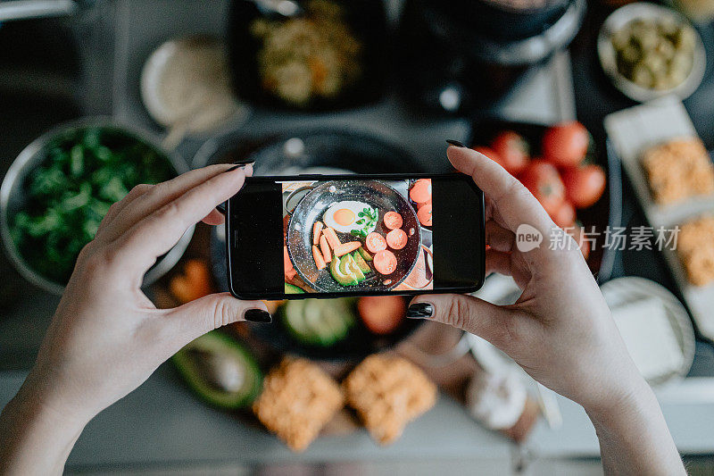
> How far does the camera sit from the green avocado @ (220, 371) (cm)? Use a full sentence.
The distance from the camera to the green avocado @ (220, 371) is 53.2 centimeters.
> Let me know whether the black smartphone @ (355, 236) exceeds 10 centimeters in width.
No
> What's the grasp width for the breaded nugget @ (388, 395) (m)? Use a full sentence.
The physical width of the breaded nugget @ (388, 395) comes out to 0.080 meters.
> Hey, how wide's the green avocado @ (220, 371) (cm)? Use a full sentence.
The real width of the green avocado @ (220, 371) is roughly 6.3 centimeters.
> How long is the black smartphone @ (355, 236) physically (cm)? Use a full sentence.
Physically, the black smartphone @ (355, 236) is about 17.3 centimeters in length.
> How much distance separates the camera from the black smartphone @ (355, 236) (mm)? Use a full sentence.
Along the camera's viewing axis, the black smartphone @ (355, 236) is 385 millimeters out.
